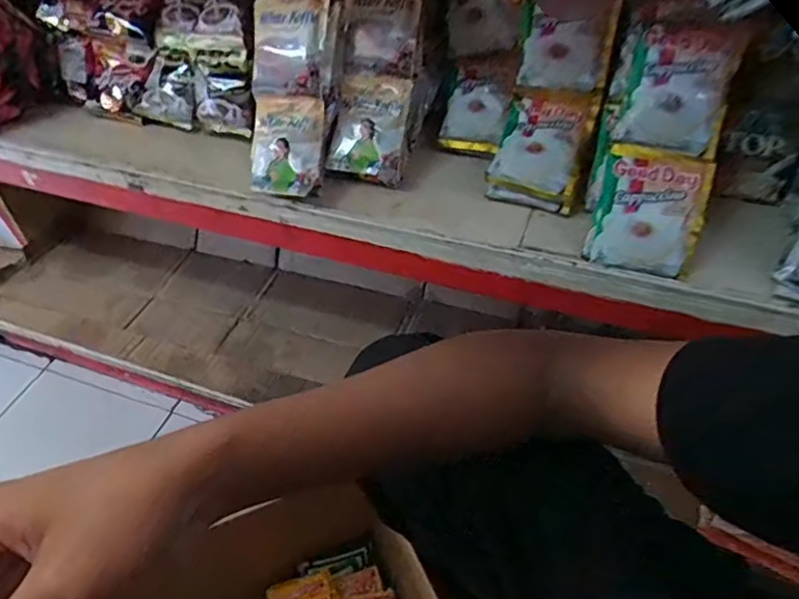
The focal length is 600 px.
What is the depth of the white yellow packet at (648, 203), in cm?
56.7
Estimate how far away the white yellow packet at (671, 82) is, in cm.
57.1
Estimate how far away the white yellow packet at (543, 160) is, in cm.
65.7
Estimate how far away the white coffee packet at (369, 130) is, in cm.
68.2
